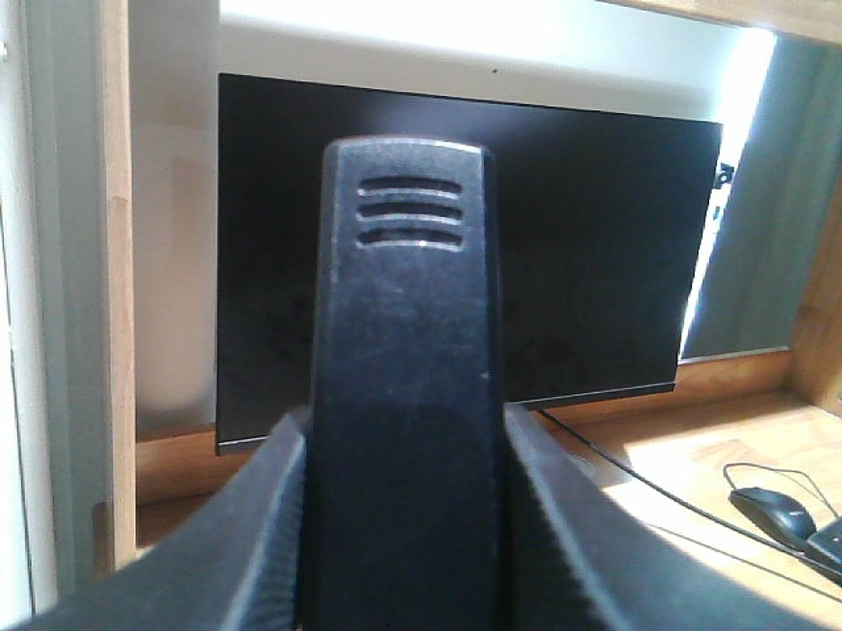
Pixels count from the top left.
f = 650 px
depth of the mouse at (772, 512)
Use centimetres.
Maybe 79.3cm.
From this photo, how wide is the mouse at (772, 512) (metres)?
I'd put it at 0.054m.
